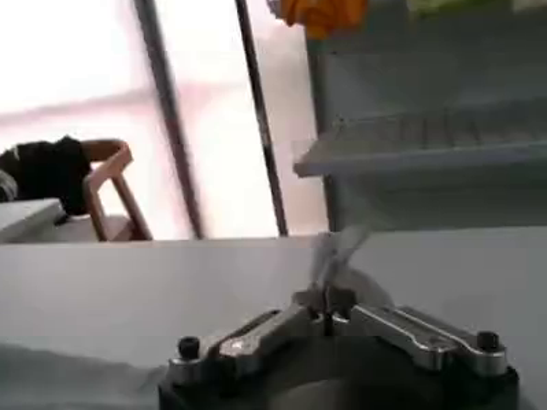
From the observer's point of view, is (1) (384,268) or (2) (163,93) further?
(2) (163,93)

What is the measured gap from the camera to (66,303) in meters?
0.485

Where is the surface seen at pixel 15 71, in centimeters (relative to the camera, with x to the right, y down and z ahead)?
(-114.1, -59.1, 210.4)

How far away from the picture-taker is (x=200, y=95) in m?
1.788

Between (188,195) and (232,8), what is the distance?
2.531ft

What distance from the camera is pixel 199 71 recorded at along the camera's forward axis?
175.3 cm

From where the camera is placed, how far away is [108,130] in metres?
2.035

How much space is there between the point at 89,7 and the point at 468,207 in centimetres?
162.0

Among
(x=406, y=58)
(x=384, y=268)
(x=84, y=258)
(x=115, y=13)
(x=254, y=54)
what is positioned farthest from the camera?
(x=115, y=13)

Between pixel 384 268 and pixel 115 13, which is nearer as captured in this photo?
pixel 384 268

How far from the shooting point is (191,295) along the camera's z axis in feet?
1.465

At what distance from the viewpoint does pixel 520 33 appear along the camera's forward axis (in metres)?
1.136

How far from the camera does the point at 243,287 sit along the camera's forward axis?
0.440 metres

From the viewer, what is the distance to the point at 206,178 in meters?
1.918

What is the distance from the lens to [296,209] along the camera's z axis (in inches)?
67.36

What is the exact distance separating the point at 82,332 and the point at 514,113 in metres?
1.094

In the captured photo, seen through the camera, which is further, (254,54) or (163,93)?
(163,93)

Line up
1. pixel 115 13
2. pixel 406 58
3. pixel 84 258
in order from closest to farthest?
pixel 84 258 → pixel 406 58 → pixel 115 13

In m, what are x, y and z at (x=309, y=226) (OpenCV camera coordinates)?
(0.137, 0.082, 1.705)

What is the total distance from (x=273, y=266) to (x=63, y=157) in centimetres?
159.7

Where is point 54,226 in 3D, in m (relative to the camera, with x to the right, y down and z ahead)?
(-0.429, 0.043, 0.930)

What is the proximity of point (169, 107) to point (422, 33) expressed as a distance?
104.6 cm

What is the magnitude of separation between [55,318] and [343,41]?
111.0cm
